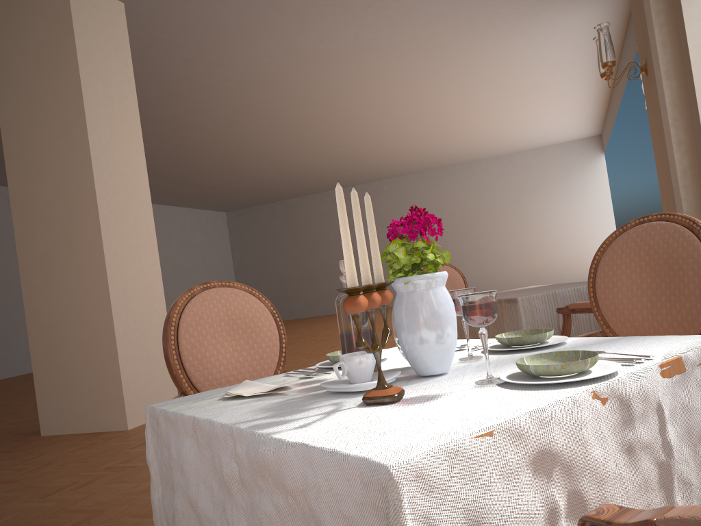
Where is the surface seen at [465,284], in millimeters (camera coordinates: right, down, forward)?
(820, 101, 4340)

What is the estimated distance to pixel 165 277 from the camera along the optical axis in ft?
57.6

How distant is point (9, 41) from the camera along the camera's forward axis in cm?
498

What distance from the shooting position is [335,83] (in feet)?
31.0

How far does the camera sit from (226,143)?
1206 centimetres

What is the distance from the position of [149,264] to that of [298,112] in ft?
20.4

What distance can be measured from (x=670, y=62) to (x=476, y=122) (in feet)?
33.2

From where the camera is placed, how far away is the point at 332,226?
65.0ft

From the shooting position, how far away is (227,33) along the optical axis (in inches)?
281

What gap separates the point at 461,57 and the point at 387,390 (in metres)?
9.04

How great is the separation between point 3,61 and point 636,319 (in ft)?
17.4

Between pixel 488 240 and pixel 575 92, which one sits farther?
pixel 488 240

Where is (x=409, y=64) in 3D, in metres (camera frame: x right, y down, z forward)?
(0.89, -3.08, 9.11)

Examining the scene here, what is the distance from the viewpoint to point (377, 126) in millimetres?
12455

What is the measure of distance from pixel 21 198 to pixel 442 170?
48.5 feet

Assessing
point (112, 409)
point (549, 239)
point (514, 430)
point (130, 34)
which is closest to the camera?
point (514, 430)

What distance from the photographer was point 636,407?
83 centimetres

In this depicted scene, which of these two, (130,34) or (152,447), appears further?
(130,34)

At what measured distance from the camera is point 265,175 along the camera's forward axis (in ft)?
51.9

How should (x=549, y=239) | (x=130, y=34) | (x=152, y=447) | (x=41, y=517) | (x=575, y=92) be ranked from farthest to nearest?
(x=549, y=239) → (x=575, y=92) → (x=130, y=34) → (x=41, y=517) → (x=152, y=447)

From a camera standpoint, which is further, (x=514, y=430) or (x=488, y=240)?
(x=488, y=240)

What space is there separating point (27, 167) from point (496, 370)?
16.3ft

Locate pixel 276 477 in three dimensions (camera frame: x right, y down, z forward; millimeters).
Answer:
(-93, 261, 764)
